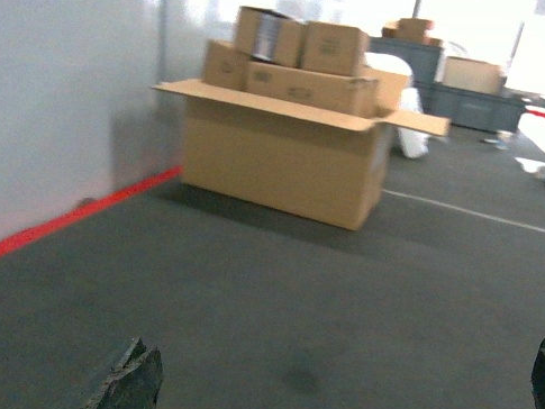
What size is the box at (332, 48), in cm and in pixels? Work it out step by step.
Actual span ≈ 13.3 cm
Edges: (305, 45), (364, 53)
Apparent span = √((364 - 305)² + (53 - 45)²) = 60 px
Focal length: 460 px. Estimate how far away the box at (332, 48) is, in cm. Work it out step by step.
Distance from the camera = focal length · actual span / apparent span = 460 · 13.3 / 60 = 102.0 cm
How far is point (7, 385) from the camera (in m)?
0.50
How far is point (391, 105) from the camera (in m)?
1.13
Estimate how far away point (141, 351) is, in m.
0.09
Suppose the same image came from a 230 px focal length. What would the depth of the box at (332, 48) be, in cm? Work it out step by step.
Distance from the camera = focal length · actual span / apparent span = 230 · 13.3 / 60 = 51.0 cm
